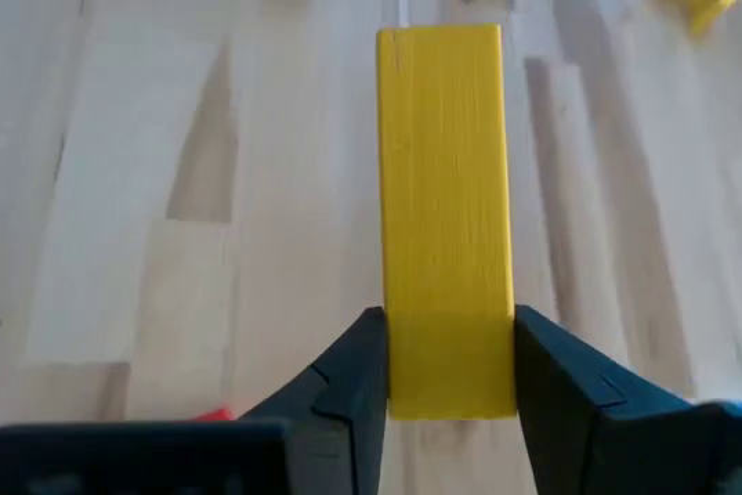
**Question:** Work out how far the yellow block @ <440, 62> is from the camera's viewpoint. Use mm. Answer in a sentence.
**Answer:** The camera sees the yellow block @ <440, 62> at a depth of 104 mm.

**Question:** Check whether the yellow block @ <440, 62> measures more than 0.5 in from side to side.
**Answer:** yep

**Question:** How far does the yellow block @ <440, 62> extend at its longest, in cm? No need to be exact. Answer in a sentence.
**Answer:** The span of the yellow block @ <440, 62> along its longest direction is 9 cm.

